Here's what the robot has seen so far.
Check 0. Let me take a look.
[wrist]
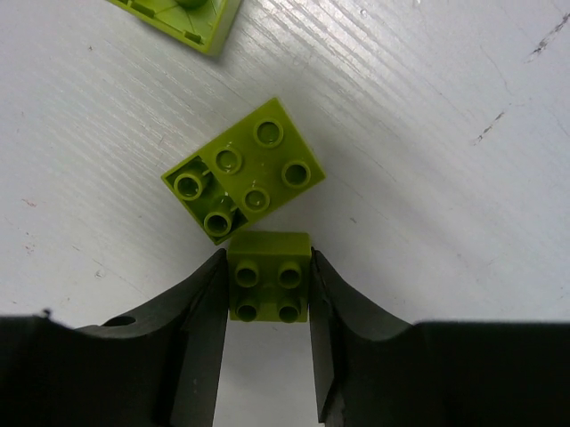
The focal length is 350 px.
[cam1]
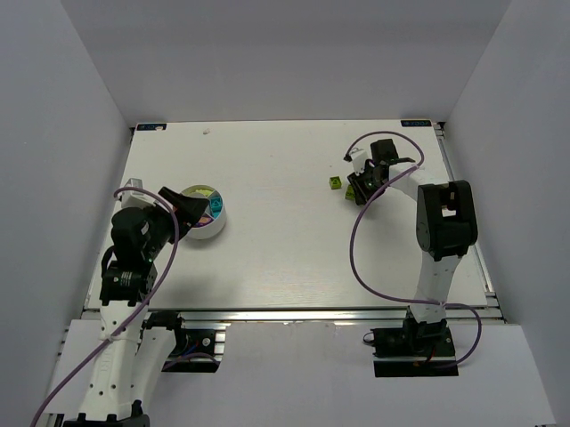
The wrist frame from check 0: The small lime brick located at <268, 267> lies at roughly 13 centimetres from the camera.
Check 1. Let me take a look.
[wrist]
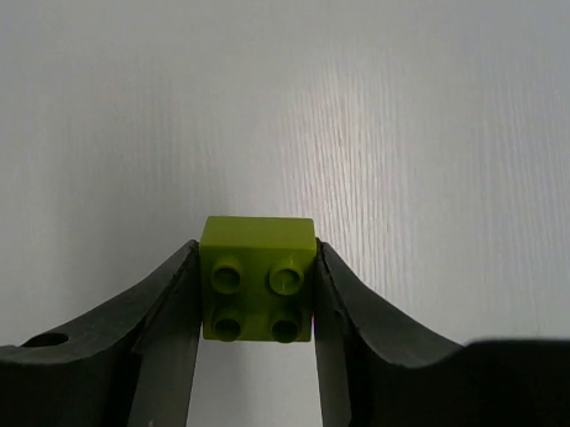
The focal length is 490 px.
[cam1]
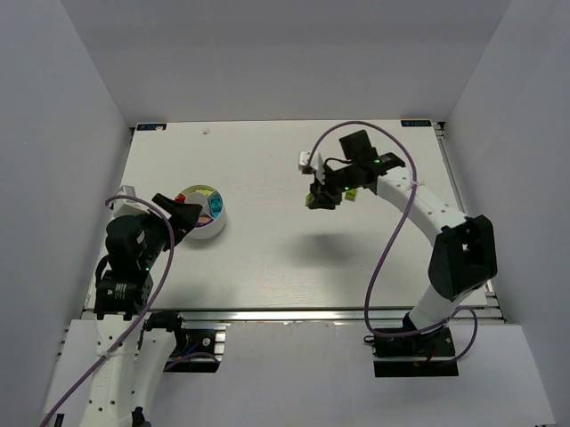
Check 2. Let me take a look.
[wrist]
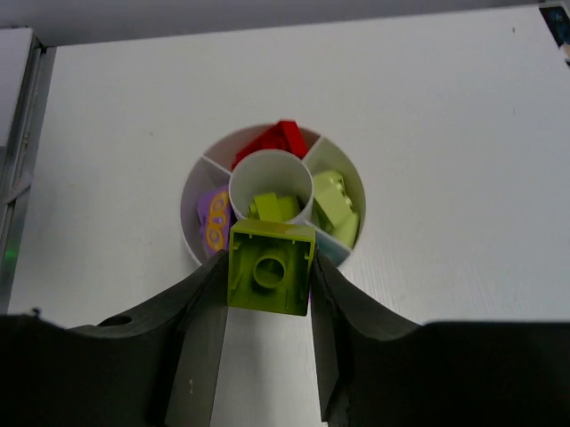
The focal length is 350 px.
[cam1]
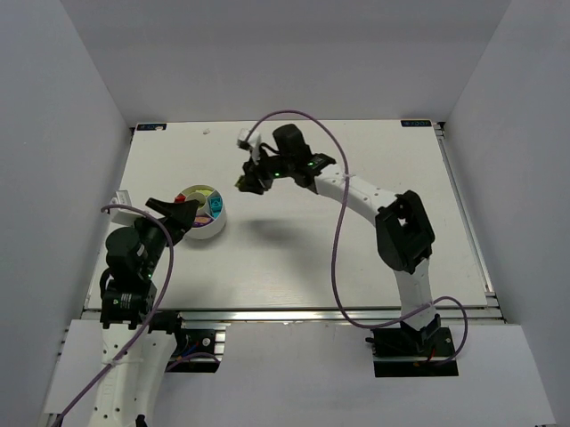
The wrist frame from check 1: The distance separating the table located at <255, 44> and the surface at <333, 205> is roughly 11 centimetres.
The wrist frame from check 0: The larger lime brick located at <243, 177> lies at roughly 12 centimetres from the camera.
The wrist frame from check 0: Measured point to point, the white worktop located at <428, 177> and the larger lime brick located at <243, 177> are 7 centimetres apart.
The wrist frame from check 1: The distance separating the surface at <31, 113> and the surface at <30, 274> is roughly 10 centimetres.
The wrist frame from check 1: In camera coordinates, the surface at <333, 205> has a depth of 31 centimetres.
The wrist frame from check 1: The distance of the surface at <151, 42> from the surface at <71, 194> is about 11 centimetres.
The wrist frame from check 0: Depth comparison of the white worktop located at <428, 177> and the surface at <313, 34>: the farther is the white worktop located at <428, 177>.
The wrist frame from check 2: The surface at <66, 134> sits 41 centimetres from the camera.
